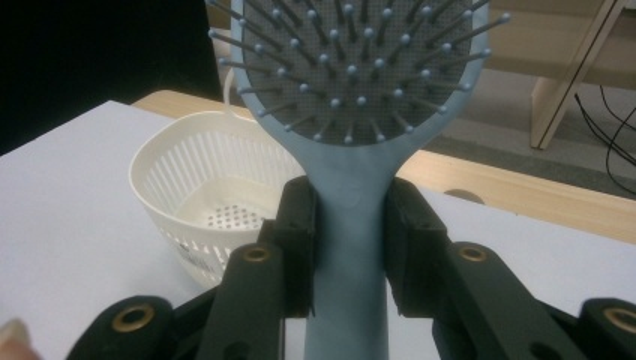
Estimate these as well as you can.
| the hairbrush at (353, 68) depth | 8 centimeters |
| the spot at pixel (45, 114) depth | 104 centimeters |
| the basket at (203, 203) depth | 32 centimeters |
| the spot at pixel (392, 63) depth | 8 centimeters |
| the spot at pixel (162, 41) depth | 138 centimeters |
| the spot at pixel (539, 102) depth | 161 centimeters |
